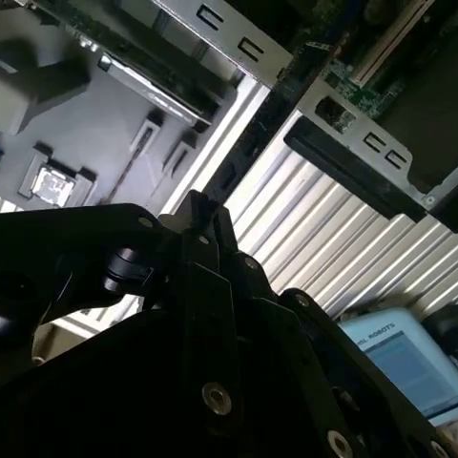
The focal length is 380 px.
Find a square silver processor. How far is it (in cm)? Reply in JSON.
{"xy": [52, 186], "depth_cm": 36.3}
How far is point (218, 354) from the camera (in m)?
0.072
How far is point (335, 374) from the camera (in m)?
0.096
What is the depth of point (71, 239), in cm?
8.9
